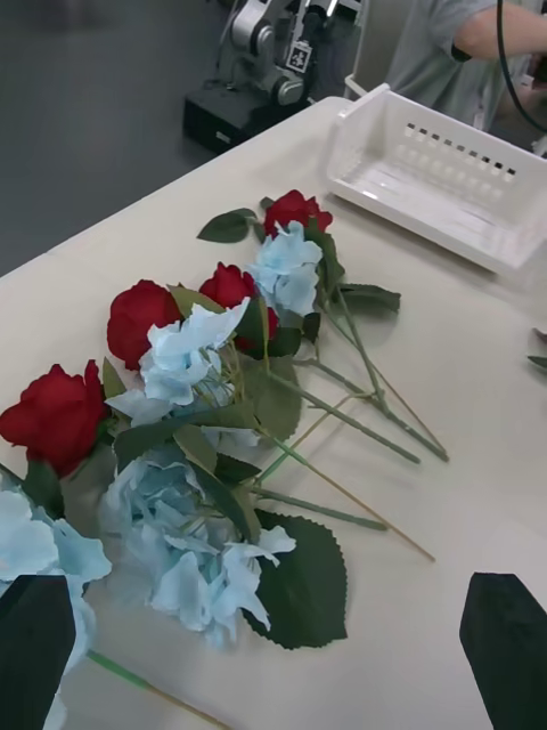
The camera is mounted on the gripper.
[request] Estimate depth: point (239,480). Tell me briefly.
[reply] Seen from the camera, point (239,480) lies at a depth of 33.0 cm.
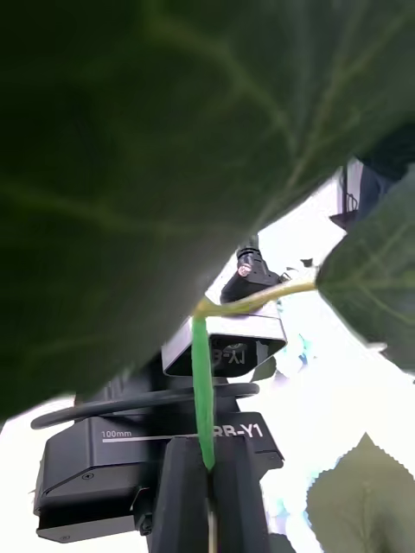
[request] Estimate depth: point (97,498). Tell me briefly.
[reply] Seen from the camera, point (97,498) lies at a depth of 15.0 cm.
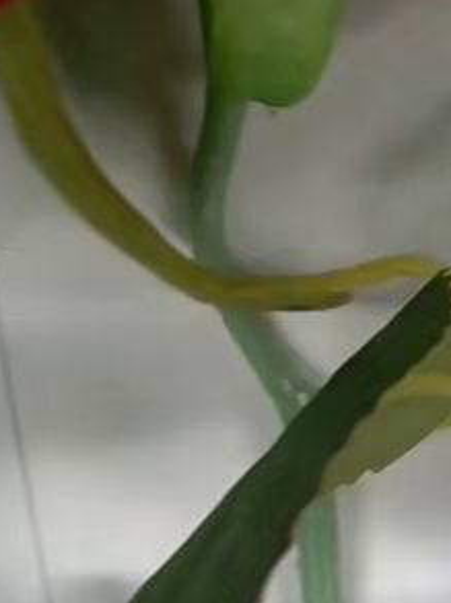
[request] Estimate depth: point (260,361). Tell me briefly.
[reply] Seen from the camera, point (260,361) lies at a depth of 10.4 cm.
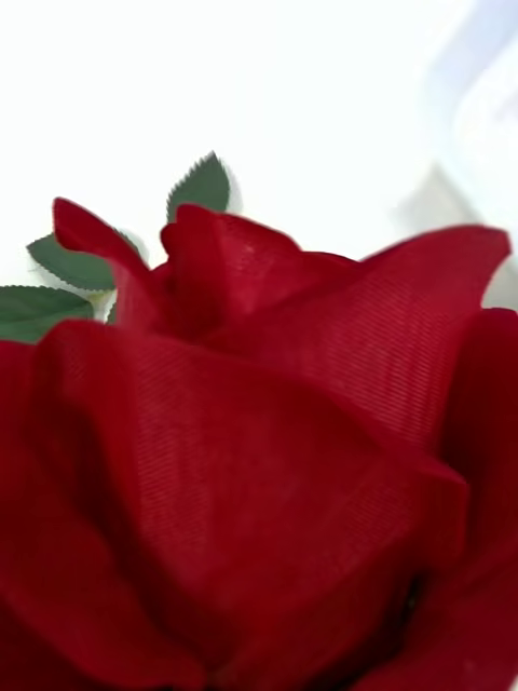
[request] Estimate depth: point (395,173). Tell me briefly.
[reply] Seen from the camera, point (395,173) lies at a depth of 19.8 cm.
